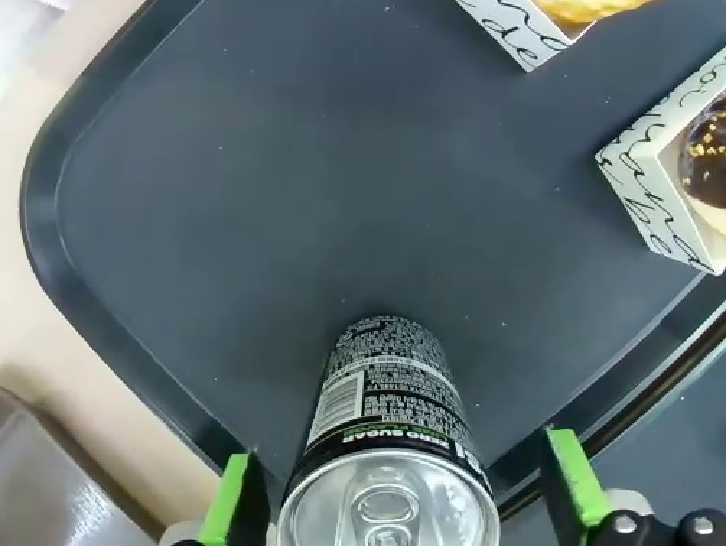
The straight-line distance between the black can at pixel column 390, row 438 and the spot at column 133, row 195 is 6.1 in.
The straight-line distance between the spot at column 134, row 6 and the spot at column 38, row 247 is 4.5 in.
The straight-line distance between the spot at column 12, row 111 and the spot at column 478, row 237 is 8.8 in.
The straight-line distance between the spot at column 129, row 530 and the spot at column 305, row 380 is 5.6 in.
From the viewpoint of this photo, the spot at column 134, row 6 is 7.5 in away.
